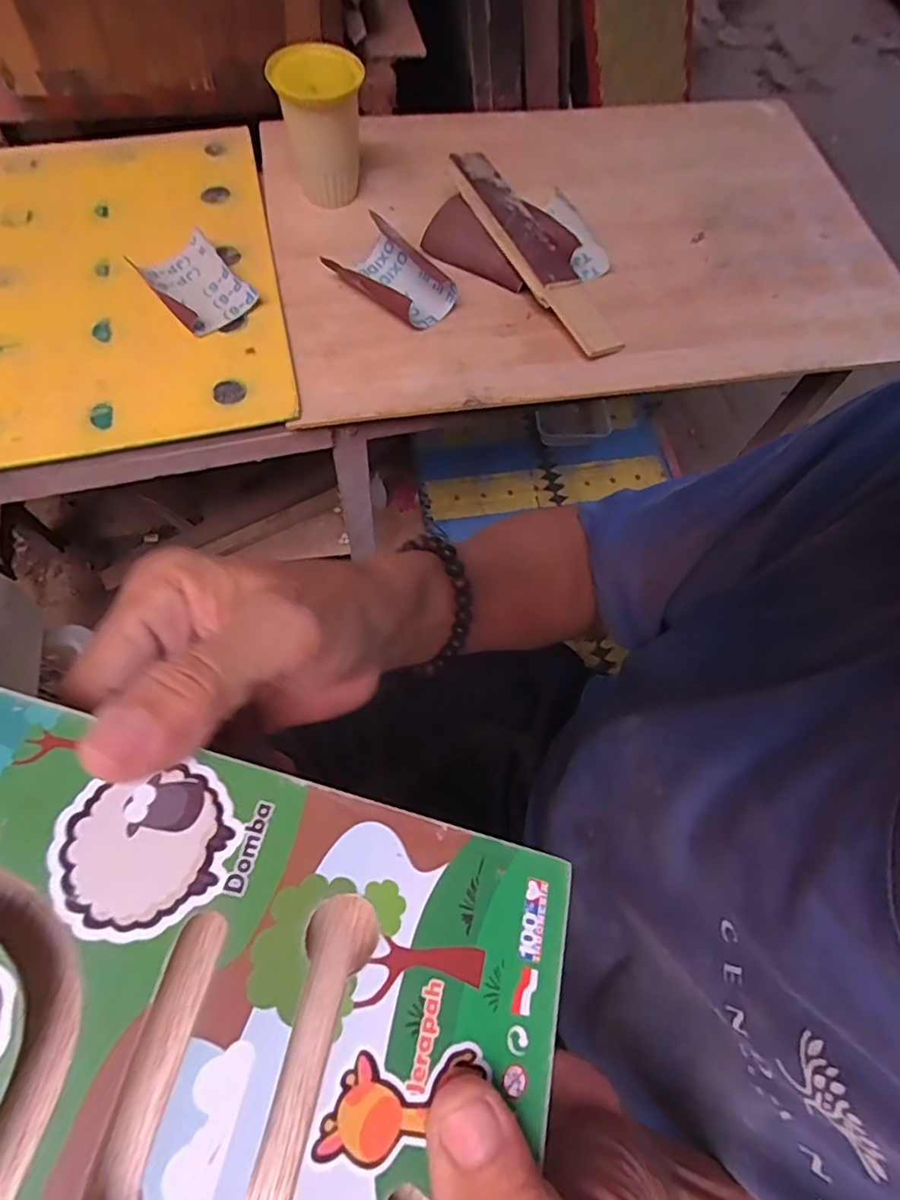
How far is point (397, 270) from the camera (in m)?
0.484
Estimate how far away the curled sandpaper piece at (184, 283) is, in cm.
49.9
